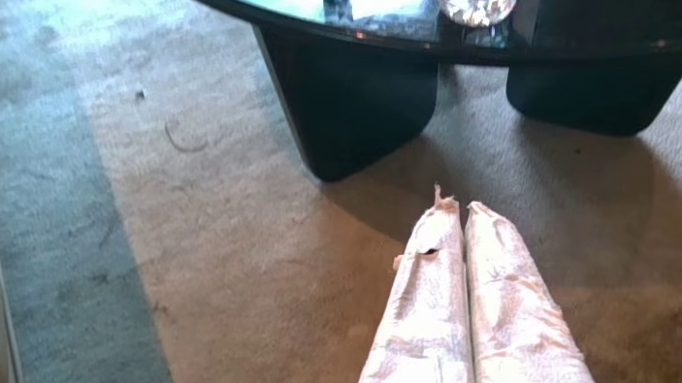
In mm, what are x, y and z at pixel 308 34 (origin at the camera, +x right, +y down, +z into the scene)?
(-25, -125, 531)

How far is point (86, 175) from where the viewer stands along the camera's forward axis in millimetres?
1048

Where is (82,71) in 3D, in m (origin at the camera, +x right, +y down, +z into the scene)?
(-0.473, -0.218, 1.246)

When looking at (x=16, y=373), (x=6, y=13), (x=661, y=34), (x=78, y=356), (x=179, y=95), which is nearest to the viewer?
(x=661, y=34)

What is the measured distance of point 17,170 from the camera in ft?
3.504

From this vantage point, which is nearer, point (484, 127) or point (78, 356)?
point (78, 356)

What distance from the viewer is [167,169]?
1047 millimetres

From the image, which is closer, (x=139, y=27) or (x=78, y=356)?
(x=78, y=356)

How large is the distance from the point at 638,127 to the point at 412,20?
0.649 meters

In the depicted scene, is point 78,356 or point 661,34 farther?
point 78,356

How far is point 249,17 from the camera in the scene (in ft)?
1.831

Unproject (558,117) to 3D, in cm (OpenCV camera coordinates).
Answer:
(36.7, -12.3, 104.9)

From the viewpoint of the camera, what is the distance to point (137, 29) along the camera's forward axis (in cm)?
132.7

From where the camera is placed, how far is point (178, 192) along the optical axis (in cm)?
101.1

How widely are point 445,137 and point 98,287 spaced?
0.579 m

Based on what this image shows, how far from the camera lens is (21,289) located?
2.967ft

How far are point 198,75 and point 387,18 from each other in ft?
2.494

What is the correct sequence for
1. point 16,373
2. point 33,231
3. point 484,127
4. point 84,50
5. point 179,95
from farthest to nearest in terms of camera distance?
point 84,50, point 179,95, point 484,127, point 33,231, point 16,373

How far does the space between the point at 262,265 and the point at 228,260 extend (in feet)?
0.167

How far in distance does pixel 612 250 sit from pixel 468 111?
1.164 feet

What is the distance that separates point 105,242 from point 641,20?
76.5cm

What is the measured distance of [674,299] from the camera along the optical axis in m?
0.812

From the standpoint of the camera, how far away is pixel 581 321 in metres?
0.799
